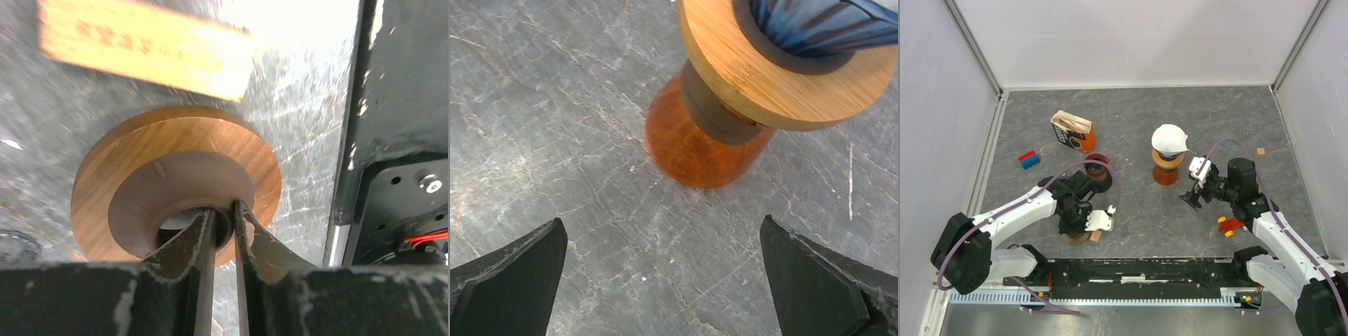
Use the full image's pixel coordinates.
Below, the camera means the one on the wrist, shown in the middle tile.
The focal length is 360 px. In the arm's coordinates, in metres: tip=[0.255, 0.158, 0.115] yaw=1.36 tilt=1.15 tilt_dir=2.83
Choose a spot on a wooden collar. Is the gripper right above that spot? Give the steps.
Wooden collar: pixel (780, 78)
Where the gripper would land: (629, 247)
Error right in the picture ≈ 0.039 m
Error up in the picture ≈ 0.054 m
Picture right, in the arm's axes = (cos(yaw), sin(yaw)) = (cos(1.36), sin(1.36)) = (0.209, 0.978)
Picture up, in the arm's axes = (-sin(yaw), cos(yaw)) = (-0.978, 0.209)
Move = error right × picture right + error up × picture up = 0.039 × (0.209, 0.978) + 0.054 × (-0.978, 0.209) = (-0.045, 0.049) m
New position = tip + move = (0.255, 0.158) + (-0.045, 0.049) = (0.210, 0.207) m
Distance to move = √((-0.045)² + 0.049²) = 0.067 m
Lined up (within 0.02 m)? 0.067 ≥ 0.02, so no
